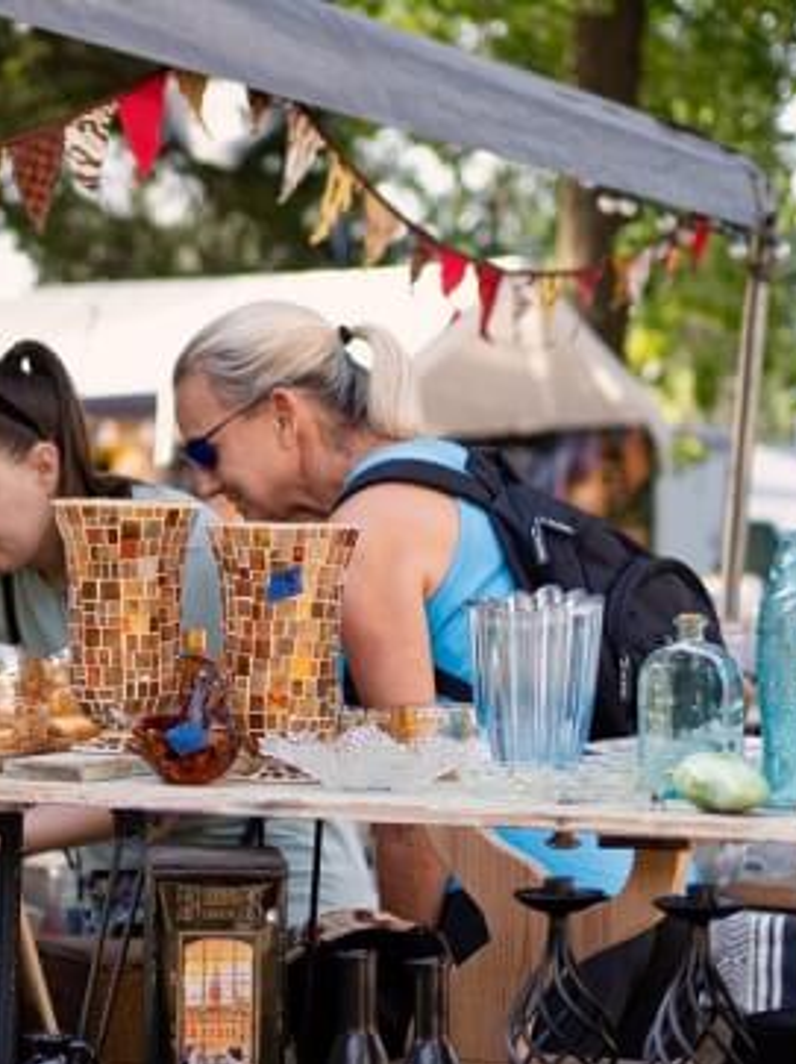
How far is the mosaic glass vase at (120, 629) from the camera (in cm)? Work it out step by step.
Opposite edges: (126, 499), (130, 730)
True size ≈ 27.0 cm
Apparent size = sqrt((130 - 126)^2 + (730 - 499)^2) = 231 px
Focal length ≈ 2750 px
Distance from the camera = focal length * true size / apparent size = 2750 * 27.0 / 231 = 321.4 cm
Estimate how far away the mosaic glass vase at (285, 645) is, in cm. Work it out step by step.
Opposite edges: (285, 522), (285, 735)
True size ≈ 24.4 cm
Apparent size = 735 - 522 = 213 px
Distance from the camera = focal length * true size / apparent size = 2750 * 24.4 / 213 = 315.0 cm
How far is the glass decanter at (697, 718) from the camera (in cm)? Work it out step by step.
Opposite edges: (678, 615), (678, 795)
True size ≈ 18.6 cm
Apparent size = 795 - 615 = 180 px
Distance from the camera = focal length * true size / apparent size = 2750 * 18.6 / 180 = 284.2 cm
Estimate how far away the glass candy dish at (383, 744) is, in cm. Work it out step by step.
Opposite edges: (263, 756), (479, 745)
True size ≈ 23.4 cm
Apparent size = sqrt((479 - 263)^2 + (756 - 745)^2) = 216 px
Distance from the camera = focal length * true size / apparent size = 2750 * 23.4 / 216 = 297.9 cm
